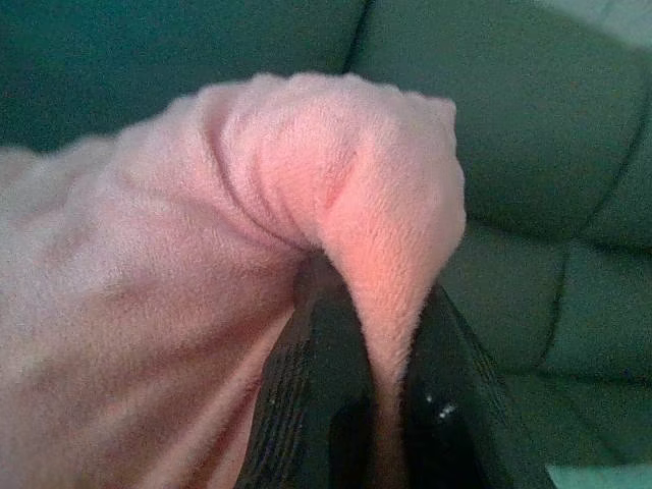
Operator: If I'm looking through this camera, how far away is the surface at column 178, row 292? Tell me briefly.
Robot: Roughly 8.4 centimetres.
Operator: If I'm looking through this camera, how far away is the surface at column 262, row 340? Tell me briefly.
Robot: Roughly 9.3 centimetres.
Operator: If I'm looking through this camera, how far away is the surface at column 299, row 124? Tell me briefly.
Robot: Roughly 8.5 centimetres.
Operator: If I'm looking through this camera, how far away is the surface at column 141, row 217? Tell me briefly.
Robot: Roughly 9.1 centimetres.
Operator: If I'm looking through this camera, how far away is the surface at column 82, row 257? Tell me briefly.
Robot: Roughly 8.5 centimetres.
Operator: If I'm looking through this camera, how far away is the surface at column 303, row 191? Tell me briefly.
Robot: Roughly 8.2 centimetres.
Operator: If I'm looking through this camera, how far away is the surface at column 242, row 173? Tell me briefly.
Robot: That's 9.2 centimetres.
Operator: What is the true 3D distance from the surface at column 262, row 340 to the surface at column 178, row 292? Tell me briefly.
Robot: 2.2 centimetres or so.
